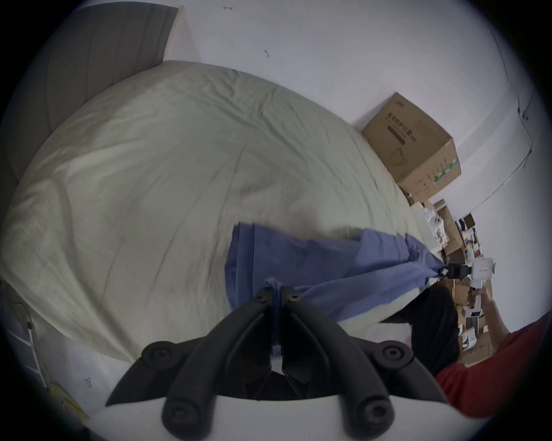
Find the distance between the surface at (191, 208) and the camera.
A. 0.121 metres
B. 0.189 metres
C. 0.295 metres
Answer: B
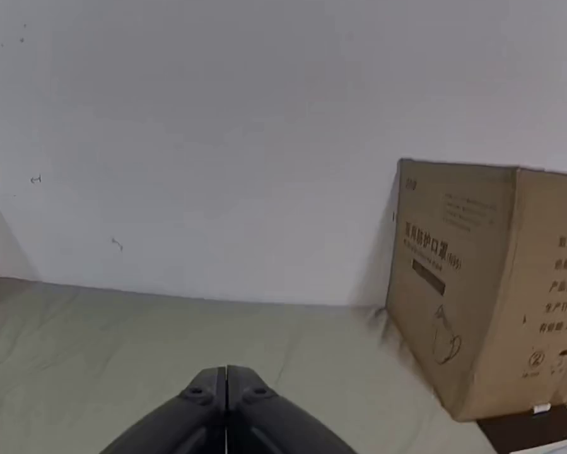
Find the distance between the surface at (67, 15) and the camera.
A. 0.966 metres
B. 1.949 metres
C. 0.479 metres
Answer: A
